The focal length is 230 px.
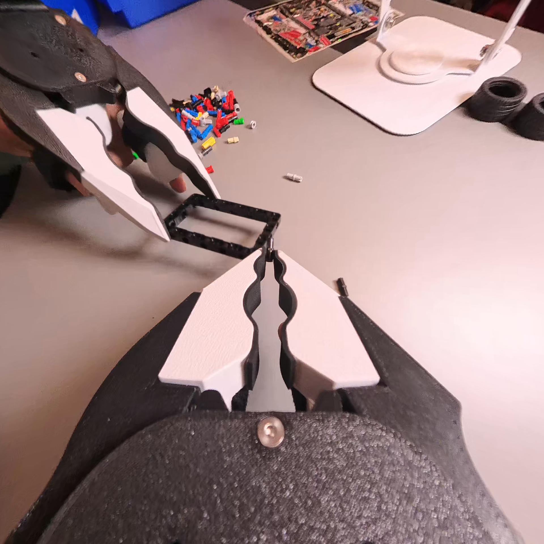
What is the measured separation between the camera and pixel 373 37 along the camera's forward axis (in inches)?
13.21

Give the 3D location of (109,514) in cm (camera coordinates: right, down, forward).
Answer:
(-2.8, 4.1, 3.9)

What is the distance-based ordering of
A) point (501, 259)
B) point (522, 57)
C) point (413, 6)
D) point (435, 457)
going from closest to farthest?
point (435, 457) < point (501, 259) < point (522, 57) < point (413, 6)

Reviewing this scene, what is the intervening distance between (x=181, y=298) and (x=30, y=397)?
0.432 feet

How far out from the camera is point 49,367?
7.21 inches

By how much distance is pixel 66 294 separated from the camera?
8.20 inches

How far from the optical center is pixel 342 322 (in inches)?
3.23

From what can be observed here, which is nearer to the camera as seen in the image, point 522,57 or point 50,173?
point 50,173

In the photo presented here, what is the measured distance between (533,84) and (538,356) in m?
0.326

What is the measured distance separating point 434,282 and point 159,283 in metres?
0.234

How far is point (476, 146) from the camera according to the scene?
23.9 cm

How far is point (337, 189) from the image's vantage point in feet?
0.758

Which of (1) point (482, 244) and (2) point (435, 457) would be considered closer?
(2) point (435, 457)

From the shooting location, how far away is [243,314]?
0.084 metres

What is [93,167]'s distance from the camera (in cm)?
14.9

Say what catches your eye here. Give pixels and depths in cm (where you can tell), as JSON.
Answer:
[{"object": "table", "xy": [382, 235], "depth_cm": 20.6}, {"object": "small black pin", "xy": [270, 244]}]

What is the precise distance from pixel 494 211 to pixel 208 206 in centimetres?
26.0

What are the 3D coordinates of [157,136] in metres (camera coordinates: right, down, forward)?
(-0.093, -0.110, 0.186)
